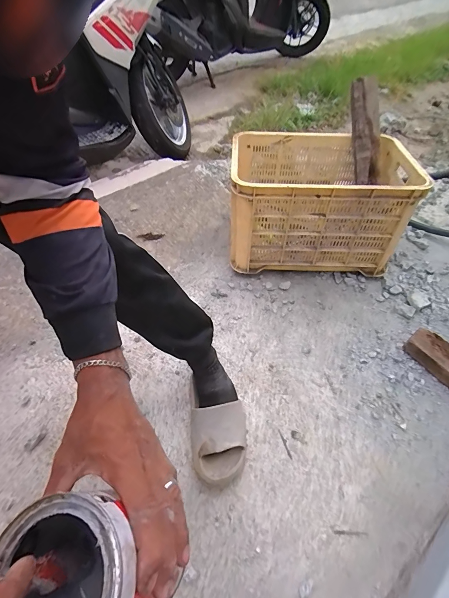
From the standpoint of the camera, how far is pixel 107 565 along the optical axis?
0.204m

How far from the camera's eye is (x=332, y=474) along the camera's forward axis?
26.04 inches

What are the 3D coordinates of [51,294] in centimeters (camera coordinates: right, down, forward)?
(-17.5, -0.4, 31.4)

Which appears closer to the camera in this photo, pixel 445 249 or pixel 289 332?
pixel 289 332

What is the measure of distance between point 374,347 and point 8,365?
98.9cm

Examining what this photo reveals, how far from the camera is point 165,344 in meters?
0.594

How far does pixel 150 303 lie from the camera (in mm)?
500

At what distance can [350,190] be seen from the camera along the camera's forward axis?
76.9cm

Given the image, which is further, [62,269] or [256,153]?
[256,153]

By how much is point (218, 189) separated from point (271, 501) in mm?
1149

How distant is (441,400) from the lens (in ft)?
2.508

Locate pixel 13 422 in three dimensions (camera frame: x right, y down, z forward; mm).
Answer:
(-497, 291, 733)

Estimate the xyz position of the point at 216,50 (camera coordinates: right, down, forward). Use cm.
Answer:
(-5.9, -172.3, 215.5)

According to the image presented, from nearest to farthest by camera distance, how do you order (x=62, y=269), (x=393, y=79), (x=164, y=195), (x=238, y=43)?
(x=62, y=269), (x=164, y=195), (x=393, y=79), (x=238, y=43)

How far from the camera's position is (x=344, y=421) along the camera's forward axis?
2.402 ft

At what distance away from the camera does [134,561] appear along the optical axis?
8.45 inches

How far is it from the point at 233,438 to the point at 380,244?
66.9 centimetres

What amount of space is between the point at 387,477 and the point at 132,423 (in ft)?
2.056

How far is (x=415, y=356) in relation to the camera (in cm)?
80.6

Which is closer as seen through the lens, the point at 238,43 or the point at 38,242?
the point at 38,242

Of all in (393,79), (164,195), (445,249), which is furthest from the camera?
(393,79)

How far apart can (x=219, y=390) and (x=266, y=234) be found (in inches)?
18.50

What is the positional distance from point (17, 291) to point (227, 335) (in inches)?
27.05
